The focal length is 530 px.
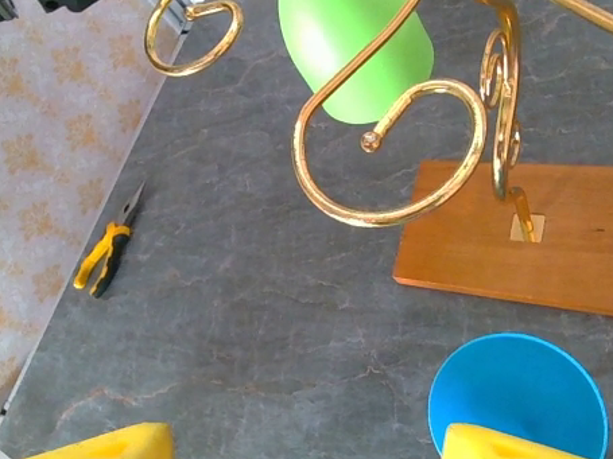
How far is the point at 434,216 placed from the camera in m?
0.479

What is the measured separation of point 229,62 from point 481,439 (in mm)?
710

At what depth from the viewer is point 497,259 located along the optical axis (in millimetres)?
438

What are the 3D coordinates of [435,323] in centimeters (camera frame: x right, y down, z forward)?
(11.4, 8.3, 45.9)

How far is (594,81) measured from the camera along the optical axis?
484 mm

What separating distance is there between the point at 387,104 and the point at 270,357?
0.290 metres

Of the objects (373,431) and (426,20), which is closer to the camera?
(373,431)

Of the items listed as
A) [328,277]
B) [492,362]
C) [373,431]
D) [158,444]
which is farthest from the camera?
[328,277]

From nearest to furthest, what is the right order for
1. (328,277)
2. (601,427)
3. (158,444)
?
(158,444), (601,427), (328,277)

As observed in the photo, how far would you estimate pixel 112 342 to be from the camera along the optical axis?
0.619m

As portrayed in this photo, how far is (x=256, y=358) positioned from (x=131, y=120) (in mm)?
488

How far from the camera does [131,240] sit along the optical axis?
67.5 cm

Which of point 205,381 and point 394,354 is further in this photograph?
point 205,381

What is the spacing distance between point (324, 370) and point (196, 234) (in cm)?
23.9

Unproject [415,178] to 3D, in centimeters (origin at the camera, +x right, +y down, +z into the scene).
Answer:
(10.9, -5.0, 52.7)

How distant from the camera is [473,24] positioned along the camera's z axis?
1.873ft

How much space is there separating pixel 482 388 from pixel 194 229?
410mm

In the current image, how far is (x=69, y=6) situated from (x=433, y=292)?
35.3 cm

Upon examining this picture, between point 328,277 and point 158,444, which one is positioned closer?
point 158,444

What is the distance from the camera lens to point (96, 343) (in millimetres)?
629

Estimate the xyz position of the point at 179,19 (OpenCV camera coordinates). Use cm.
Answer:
(-20.3, -33.7, 85.6)

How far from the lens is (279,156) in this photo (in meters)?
0.619

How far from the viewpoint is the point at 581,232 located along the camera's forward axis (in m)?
0.416
